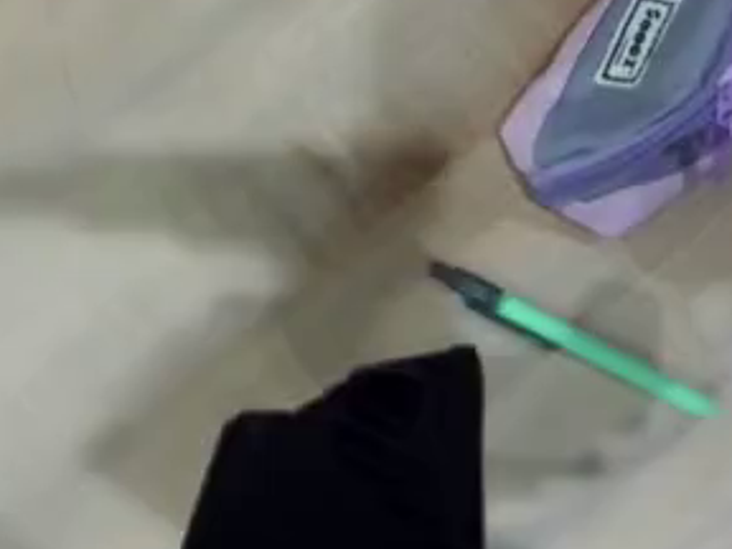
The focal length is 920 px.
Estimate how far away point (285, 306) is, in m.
0.370
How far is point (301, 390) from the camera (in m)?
0.373
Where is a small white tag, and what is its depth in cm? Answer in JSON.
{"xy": [651, 8], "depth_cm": 34.4}
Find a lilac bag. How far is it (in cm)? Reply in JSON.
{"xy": [664, 90], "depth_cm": 32.2}
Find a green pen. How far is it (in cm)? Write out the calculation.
Location: (504, 308)
Edge pixels: (430, 270), (716, 413)
Size in the image = √((716 - 430)² + (413 - 270)²) = 320 px
True size ≈ 14.3 cm
Depth = focal length × true size / size in the image = 920 × 14.3 / 320 = 41.1 cm
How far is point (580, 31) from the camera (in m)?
0.378
